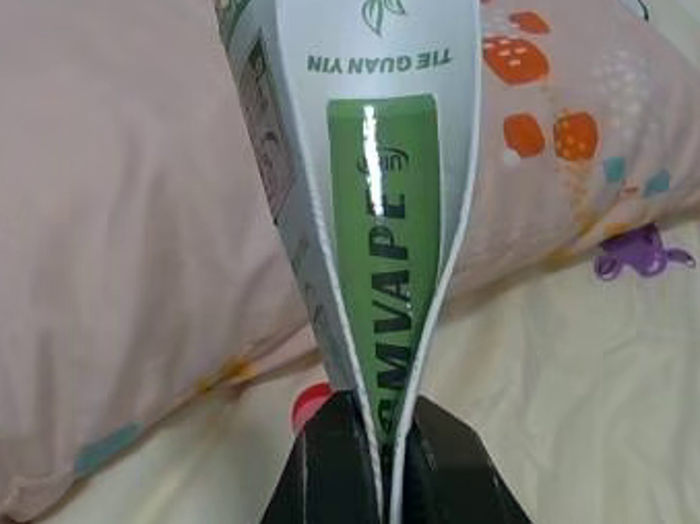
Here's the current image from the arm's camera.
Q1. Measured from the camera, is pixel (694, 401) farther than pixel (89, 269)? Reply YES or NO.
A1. YES

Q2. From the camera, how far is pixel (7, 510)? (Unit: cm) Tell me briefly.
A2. The camera is 31.7 cm from pixel (7, 510).

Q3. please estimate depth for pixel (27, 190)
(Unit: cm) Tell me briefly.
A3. 33.4 cm or so.

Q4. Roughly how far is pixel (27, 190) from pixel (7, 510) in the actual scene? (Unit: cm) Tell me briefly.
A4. roughly 12.8 cm

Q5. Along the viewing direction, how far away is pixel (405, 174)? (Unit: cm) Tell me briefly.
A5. It's 11.7 cm away.

